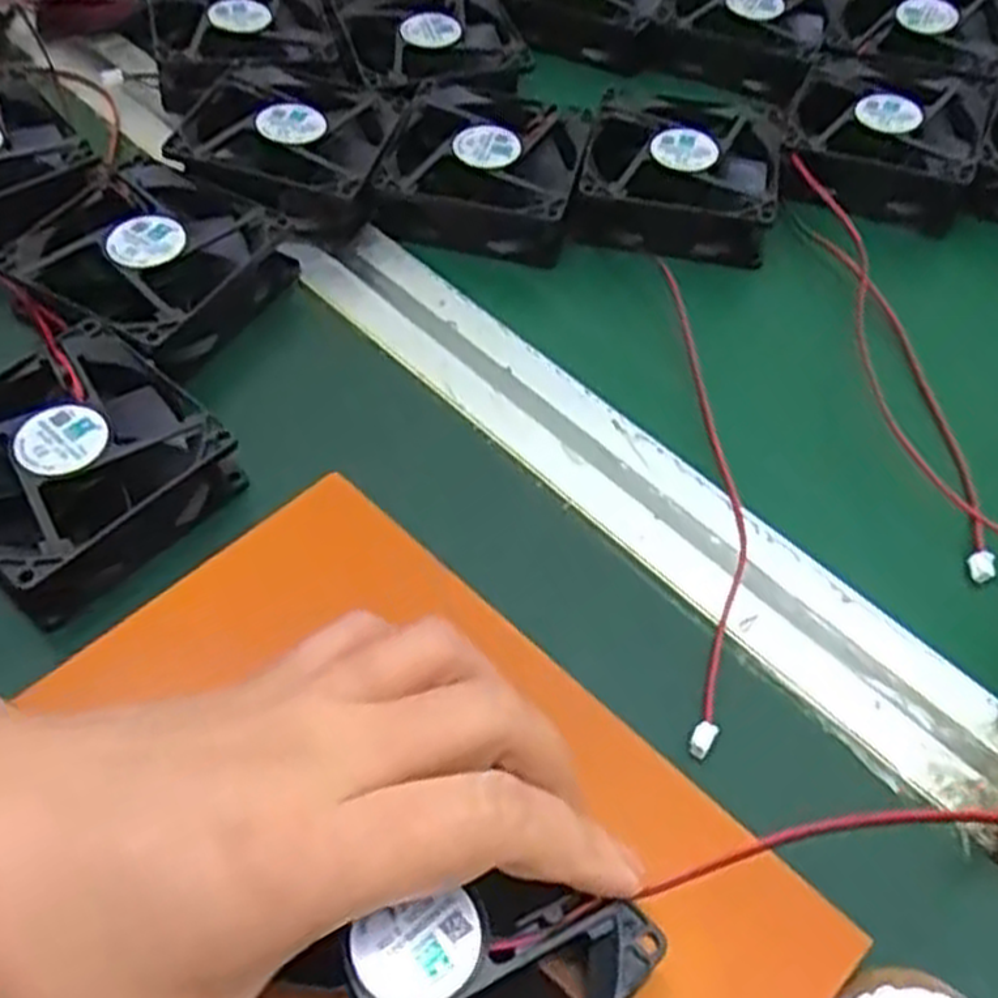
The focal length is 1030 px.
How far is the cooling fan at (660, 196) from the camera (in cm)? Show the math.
Endpoints: (582, 165), (778, 195)
Actual span ≈ 8.4 cm
Span in the image = √((778 - 582)² + (195 - 165)²) = 198 px
Depth = focal length · actual span / span in the image = 1030 · 8.4 / 198 = 43.7 cm
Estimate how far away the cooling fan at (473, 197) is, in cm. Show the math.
Endpoints: (384, 157), (573, 192)
Actual span ≈ 8.2 cm
Span in the image = √((573 - 384)² + (192 - 157)²) = 192 px
Depth = focal length · actual span / span in the image = 1030 · 8.2 / 192 = 44.0 cm
